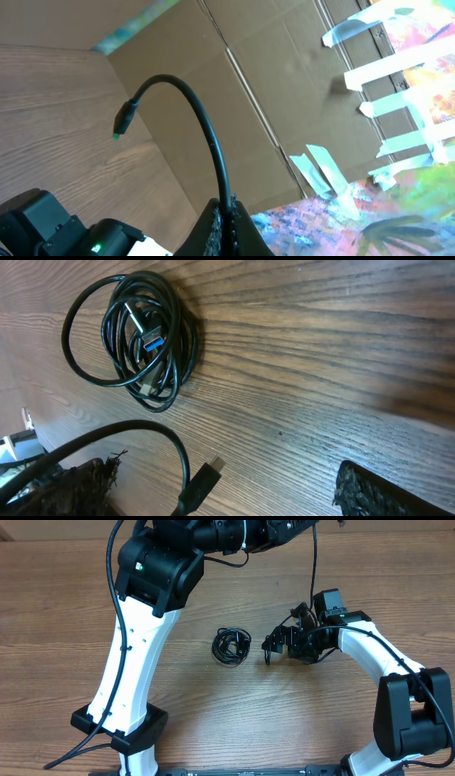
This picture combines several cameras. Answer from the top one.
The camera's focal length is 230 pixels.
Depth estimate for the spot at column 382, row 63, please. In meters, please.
0.668 meters
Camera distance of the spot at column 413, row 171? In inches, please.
28.7 inches
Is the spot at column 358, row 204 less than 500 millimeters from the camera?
no
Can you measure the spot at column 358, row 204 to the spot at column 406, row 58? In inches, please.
19.4 inches
